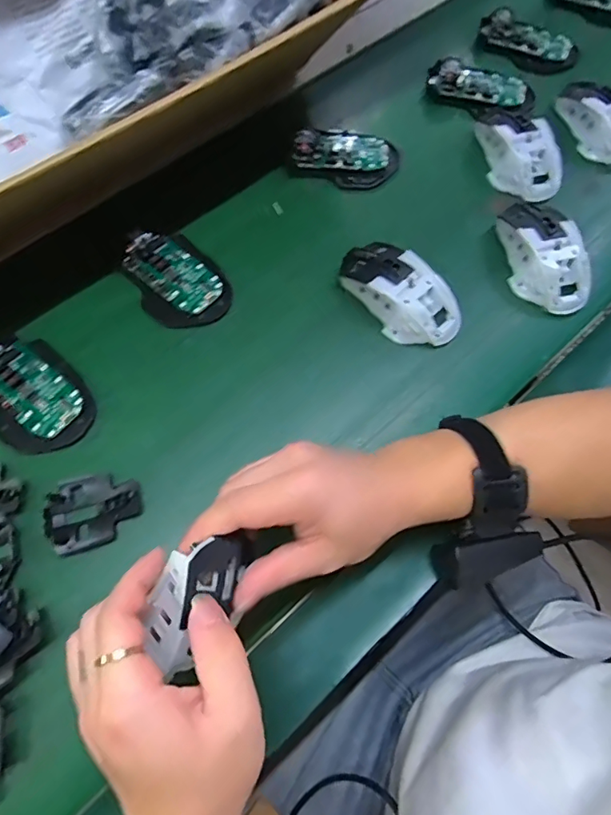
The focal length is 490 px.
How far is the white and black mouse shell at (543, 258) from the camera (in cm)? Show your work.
Endpoints: (549, 206), (549, 313)
True size: about 9.8 cm
Apparent size = 313 - 206 = 107 px
Distance from the camera = focal length * true size / apparent size = 490 * 9.8 / 107 = 44.9 cm
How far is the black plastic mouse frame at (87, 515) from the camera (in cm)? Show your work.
Endpoints: (42, 513), (142, 513)
True size: about 7.2 cm
Apparent size = 142 - 42 = 100 px
Distance from the camera = focal length * true size / apparent size = 490 * 7.2 / 100 = 35.3 cm
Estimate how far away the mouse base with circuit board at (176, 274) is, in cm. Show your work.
Endpoints: (129, 235), (225, 315)
True size: about 10.9 cm
Apparent size = sqrt((225 - 129)^2 + (315 - 235)^2) = 125 px
Distance from the camera = focal length * true size / apparent size = 490 * 10.9 / 125 = 42.7 cm
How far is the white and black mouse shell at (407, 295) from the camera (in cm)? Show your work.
Endpoints: (357, 247), (443, 346)
True size: about 11.4 cm
Apparent size = sqrt((443 - 357)^2 + (346 - 247)^2) = 131 px
Distance from the camera = focal length * true size / apparent size = 490 * 11.4 / 131 = 42.6 cm
